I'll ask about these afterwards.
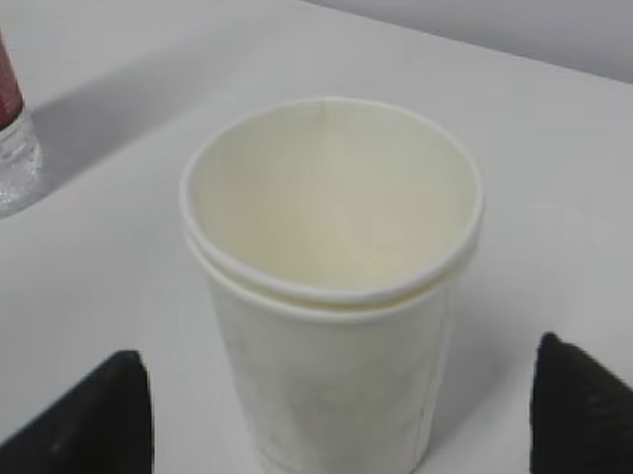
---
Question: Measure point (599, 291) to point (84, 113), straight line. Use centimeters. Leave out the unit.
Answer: 26.4

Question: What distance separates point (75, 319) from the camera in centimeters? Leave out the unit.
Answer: 25.8

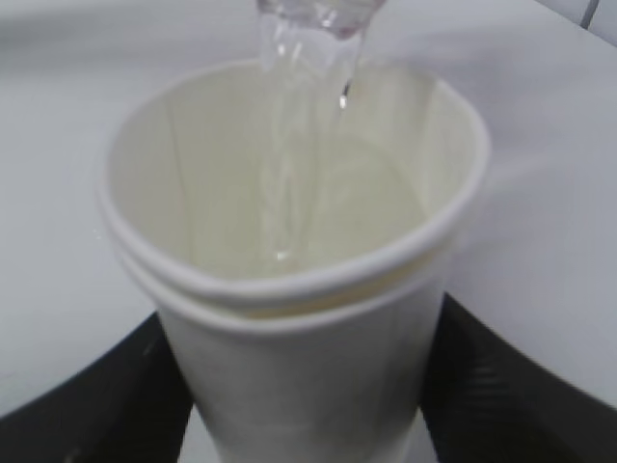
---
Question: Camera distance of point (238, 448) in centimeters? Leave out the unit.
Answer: 9.7

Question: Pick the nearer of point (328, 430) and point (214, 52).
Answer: point (328, 430)

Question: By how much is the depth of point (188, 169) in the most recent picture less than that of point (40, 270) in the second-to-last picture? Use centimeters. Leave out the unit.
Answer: 17.5

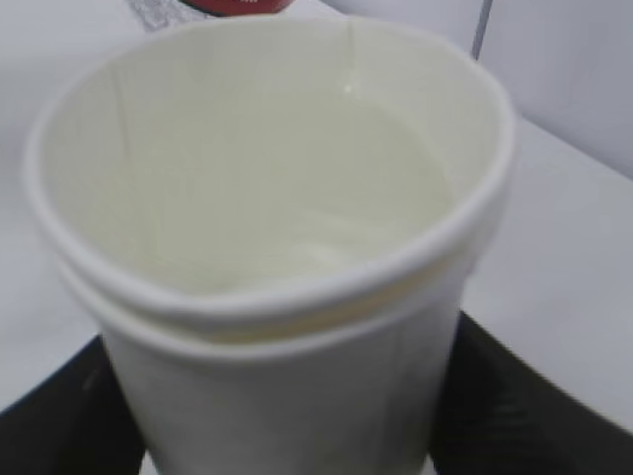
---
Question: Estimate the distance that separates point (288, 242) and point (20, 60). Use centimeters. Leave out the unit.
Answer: 39.2

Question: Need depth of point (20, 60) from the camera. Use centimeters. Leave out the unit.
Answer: 43.5

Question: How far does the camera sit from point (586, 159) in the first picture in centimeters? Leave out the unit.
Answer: 32.4

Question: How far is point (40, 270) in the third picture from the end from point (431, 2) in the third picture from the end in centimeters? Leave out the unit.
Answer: 29.0

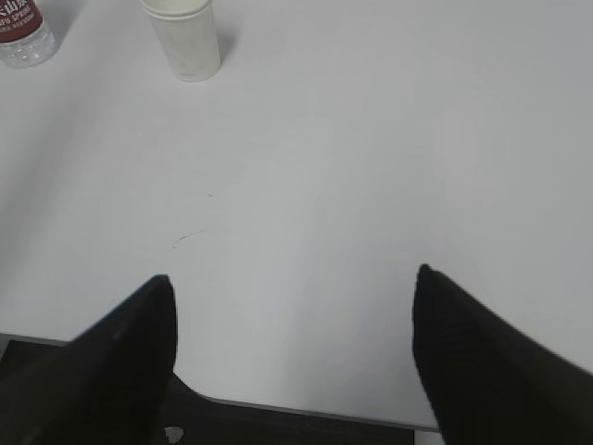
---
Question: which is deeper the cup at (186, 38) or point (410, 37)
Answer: point (410, 37)

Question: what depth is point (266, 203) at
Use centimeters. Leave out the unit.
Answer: 39.8

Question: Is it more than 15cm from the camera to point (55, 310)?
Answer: yes

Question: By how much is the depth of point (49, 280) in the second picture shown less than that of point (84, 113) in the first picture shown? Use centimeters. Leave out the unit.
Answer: 18.2

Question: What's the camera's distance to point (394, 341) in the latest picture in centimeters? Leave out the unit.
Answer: 32.6

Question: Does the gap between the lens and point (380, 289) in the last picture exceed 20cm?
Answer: yes

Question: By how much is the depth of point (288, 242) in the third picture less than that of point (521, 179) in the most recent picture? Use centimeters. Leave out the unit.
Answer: 26.5

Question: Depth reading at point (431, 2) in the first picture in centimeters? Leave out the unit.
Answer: 44.9

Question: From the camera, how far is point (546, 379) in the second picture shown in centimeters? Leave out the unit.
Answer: 7.7

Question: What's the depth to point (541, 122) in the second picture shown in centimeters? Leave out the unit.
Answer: 27.7

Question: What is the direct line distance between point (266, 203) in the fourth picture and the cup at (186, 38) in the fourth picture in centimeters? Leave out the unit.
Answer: 18.1

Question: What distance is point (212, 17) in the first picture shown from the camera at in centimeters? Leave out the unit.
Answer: 47.5

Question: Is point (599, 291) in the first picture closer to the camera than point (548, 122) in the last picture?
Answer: yes

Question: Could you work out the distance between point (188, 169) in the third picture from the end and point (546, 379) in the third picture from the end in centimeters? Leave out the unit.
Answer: 8.0

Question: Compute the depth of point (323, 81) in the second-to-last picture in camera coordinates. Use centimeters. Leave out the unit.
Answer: 11.4

